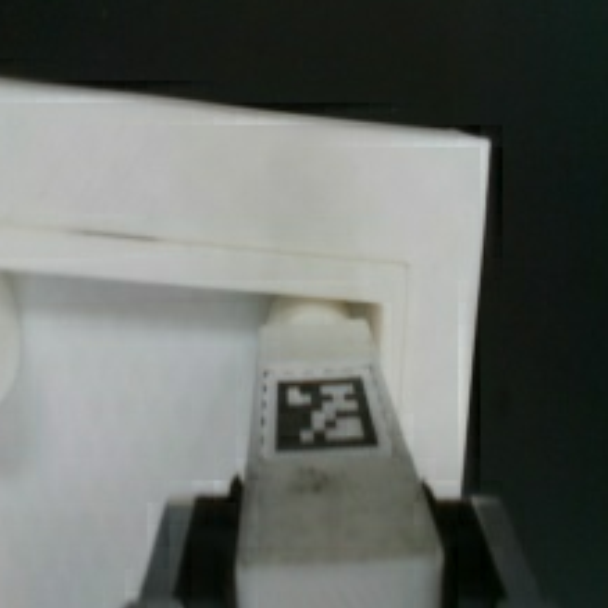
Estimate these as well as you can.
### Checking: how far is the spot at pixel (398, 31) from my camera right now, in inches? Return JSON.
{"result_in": 5.6}

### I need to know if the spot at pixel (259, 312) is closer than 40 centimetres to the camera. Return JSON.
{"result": true}

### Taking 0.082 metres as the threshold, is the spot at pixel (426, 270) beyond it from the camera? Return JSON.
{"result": true}

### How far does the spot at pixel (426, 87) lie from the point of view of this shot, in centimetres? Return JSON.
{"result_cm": 14.4}

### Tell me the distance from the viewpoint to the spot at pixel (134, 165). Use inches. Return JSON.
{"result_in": 4.7}

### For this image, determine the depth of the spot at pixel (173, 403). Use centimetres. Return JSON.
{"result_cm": 15.6}

